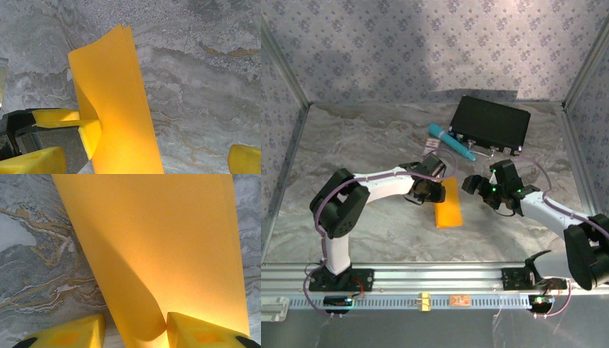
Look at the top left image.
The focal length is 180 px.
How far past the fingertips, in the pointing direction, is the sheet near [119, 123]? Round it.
3 in
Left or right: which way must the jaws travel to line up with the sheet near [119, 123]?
Left
